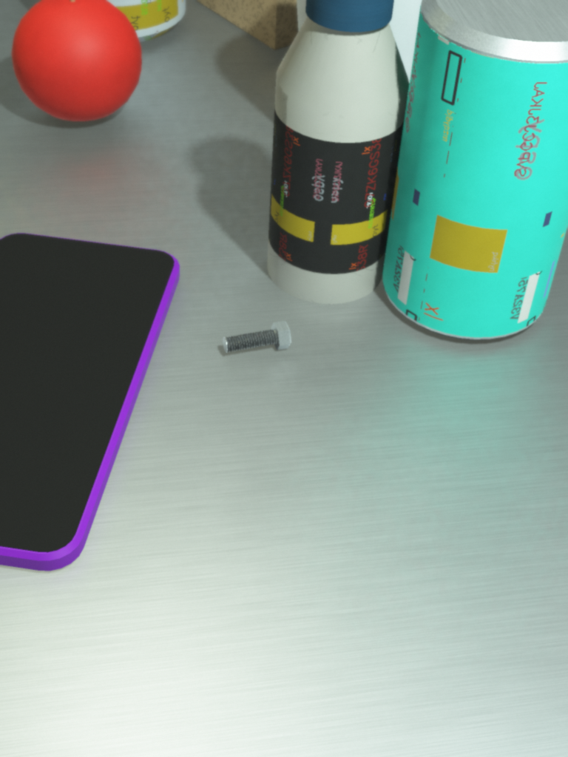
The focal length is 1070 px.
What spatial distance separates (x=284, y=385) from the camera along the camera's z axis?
15.31 inches

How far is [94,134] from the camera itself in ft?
1.672

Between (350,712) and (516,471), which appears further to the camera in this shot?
(516,471)

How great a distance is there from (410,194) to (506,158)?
1.67 inches

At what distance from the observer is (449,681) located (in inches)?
11.92

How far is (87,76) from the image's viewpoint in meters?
0.482

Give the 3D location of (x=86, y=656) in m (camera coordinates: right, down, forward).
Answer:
(-0.056, 0.079, 0.303)

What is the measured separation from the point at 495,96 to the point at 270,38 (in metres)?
0.270

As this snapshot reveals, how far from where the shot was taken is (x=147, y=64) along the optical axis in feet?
1.850

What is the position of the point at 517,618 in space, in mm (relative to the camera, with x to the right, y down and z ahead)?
(70, 72, 320)

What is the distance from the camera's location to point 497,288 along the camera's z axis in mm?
391

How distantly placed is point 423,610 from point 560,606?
0.042 m

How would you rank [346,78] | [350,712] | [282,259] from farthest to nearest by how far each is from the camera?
[282,259] → [346,78] → [350,712]

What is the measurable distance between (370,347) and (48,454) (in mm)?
130

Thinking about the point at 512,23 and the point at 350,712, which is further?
the point at 512,23

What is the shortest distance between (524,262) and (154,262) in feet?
0.474

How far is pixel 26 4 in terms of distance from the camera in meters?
0.610

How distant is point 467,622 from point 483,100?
0.538 feet

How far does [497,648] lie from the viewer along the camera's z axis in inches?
12.27

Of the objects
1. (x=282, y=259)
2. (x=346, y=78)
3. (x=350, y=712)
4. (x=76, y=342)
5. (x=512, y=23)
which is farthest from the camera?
(x=282, y=259)

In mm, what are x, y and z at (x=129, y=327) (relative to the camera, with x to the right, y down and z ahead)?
(-57, -19, 396)

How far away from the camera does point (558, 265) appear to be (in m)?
0.451
